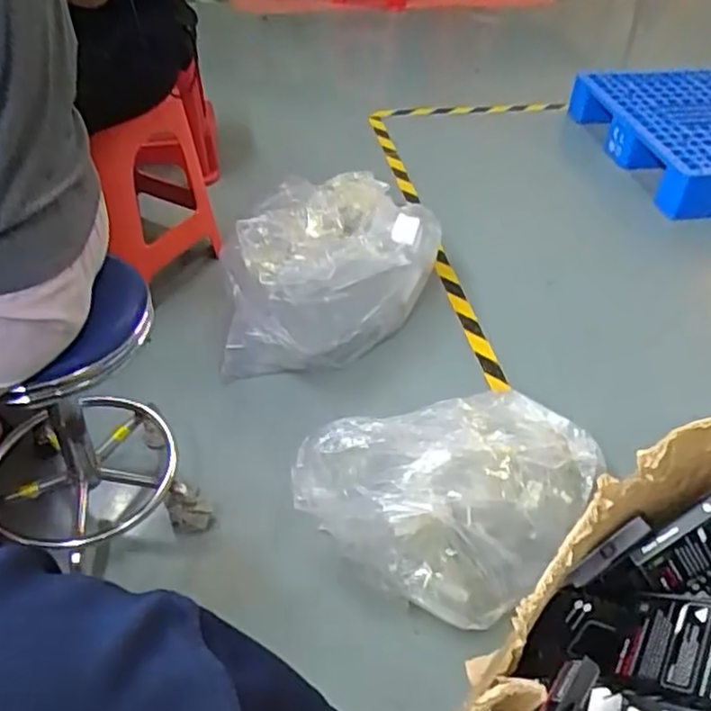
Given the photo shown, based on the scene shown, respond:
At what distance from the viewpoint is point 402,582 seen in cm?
106.5

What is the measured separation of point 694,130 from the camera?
6.946 feet

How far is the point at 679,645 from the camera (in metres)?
0.544

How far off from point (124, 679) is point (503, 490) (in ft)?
3.172

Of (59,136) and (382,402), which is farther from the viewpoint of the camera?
(382,402)

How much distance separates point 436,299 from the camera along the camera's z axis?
166.9 centimetres

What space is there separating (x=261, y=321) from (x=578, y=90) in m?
1.467

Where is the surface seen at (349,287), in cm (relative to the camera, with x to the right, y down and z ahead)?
(-1.2, -13.6, 138.3)

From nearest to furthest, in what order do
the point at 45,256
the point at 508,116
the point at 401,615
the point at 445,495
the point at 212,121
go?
the point at 45,256, the point at 445,495, the point at 401,615, the point at 212,121, the point at 508,116

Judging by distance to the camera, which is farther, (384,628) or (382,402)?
(382,402)

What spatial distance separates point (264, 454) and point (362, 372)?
322 millimetres

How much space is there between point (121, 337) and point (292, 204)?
70.9 cm

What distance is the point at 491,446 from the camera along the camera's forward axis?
1.100 m

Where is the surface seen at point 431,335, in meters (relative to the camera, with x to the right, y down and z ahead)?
(0.173, -0.046, 1.574)

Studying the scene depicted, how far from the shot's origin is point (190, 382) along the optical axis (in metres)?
1.384

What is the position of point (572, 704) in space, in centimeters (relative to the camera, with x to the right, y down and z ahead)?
(14.1, 22.6, 45.0)

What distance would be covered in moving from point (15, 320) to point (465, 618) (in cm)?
74.8

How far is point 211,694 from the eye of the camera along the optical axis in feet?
0.534

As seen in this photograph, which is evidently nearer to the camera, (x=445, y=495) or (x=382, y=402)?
(x=445, y=495)

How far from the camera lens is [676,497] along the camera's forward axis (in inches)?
24.60

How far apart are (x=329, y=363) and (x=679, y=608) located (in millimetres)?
981

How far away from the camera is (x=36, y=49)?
677 mm

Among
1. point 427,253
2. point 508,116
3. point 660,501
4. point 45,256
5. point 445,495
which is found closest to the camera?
point 660,501
